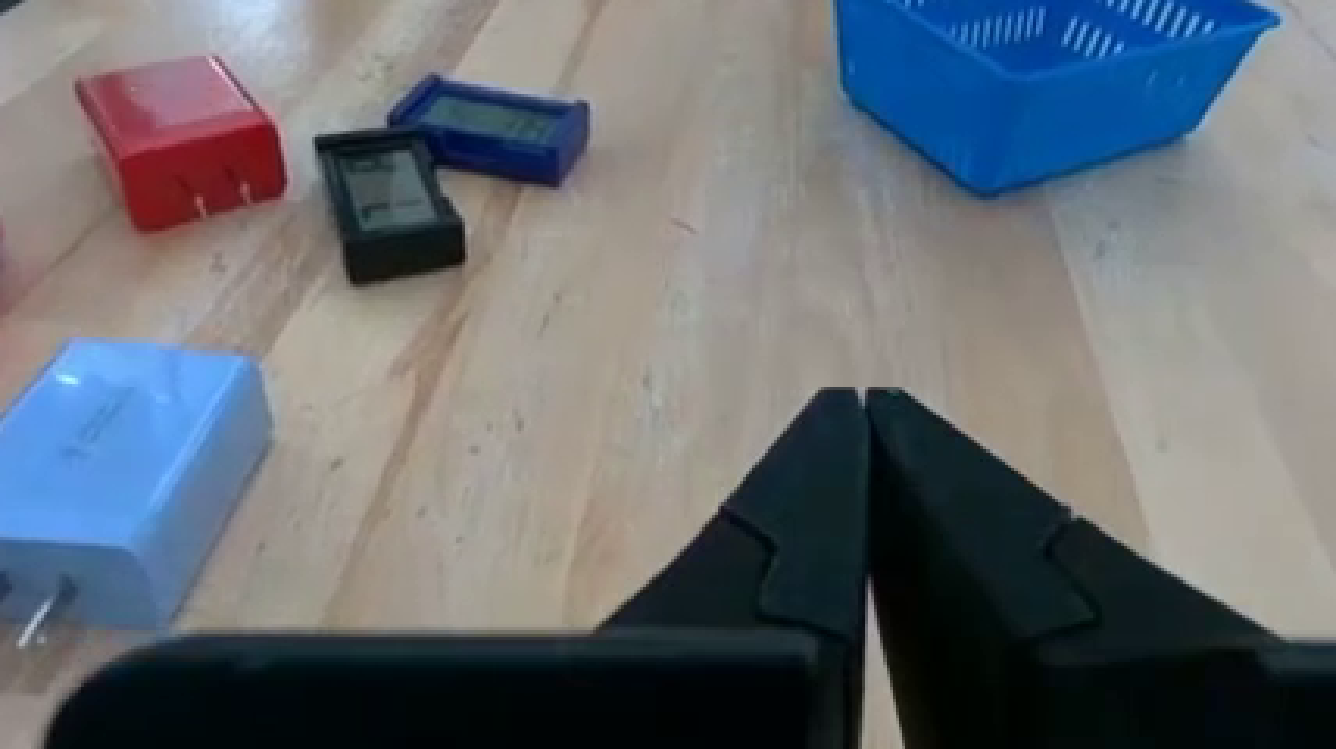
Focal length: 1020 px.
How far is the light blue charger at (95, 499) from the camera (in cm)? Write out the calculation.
Physical span ≈ 5.1 cm
Edge pixels: (1, 415), (190, 583)
Span in pixels = sqrt((190 - 1)^2 + (583 - 415)^2) = 253 px
Distance = focal length * physical span / span in pixels = 1020 * 5.1 / 253 = 20.6 cm
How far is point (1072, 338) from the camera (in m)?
0.31
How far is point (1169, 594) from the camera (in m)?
0.06
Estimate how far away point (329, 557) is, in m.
0.22
